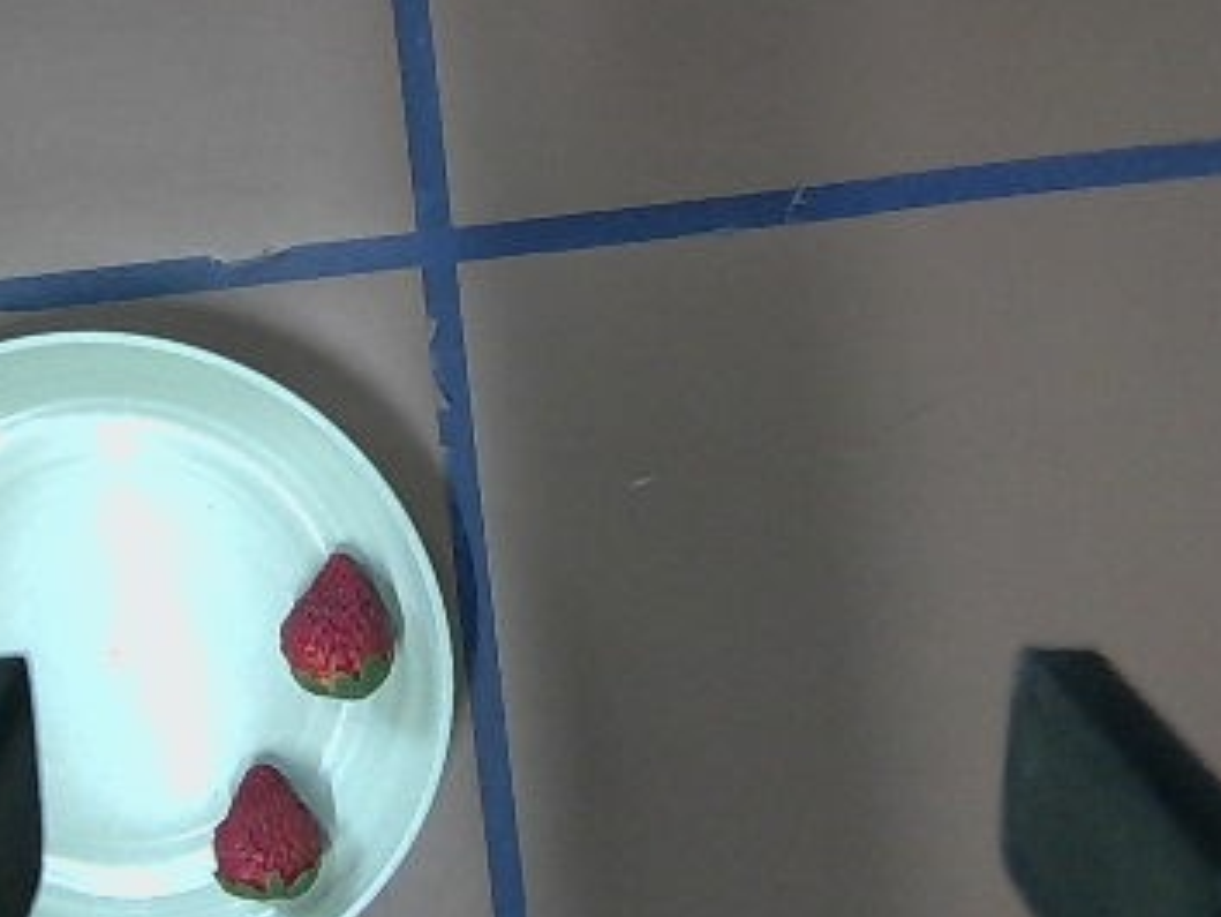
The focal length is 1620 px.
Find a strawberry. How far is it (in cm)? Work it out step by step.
Location: (271, 842)
Edge pixels: (269, 766), (269, 897)
Apparent size = 897 - 766 = 131 px
Real size ~ 3.6 cm
Depth = focal length * real size / apparent size = 1620 * 3.6 / 131 = 44.5 cm
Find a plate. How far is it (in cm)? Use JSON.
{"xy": [108, 506], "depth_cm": 46.2}
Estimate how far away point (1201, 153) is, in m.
0.436
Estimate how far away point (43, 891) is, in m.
0.481
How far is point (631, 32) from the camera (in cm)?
43.7
